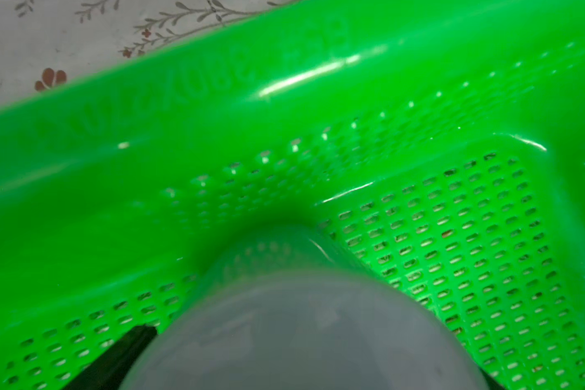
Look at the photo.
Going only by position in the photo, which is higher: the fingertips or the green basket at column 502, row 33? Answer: the green basket at column 502, row 33
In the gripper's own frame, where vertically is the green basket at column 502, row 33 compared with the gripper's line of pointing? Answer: 9 cm up
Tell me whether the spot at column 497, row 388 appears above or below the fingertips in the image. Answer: below
